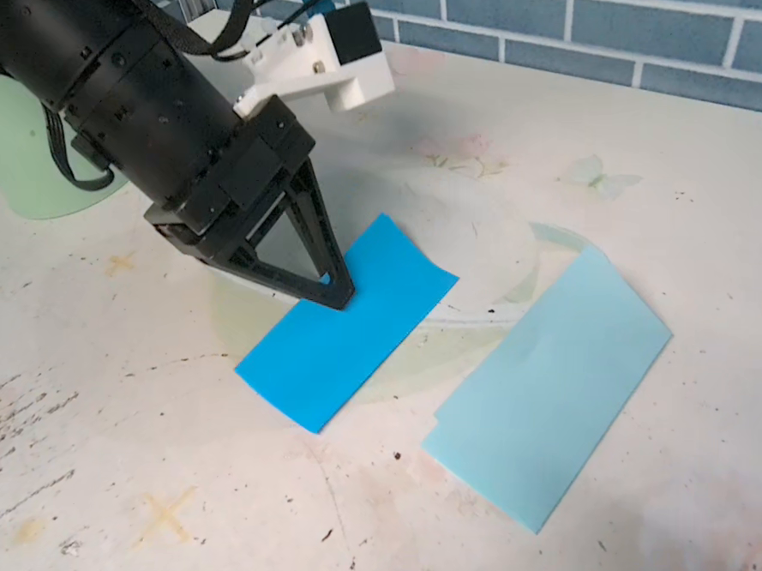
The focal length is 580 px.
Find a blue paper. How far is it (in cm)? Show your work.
Location: (322, 351)
Endpoints: (273, 404), (417, 250)
Apparent span = √((417 - 273)² + (404 - 250)²) = 211 px
Actual span ≈ 11.4 cm
Depth = focal length · actual span / apparent span = 580 · 11.4 / 211 = 31.3 cm
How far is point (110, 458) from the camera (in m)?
0.285
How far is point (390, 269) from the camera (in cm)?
32.6
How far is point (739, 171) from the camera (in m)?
0.367
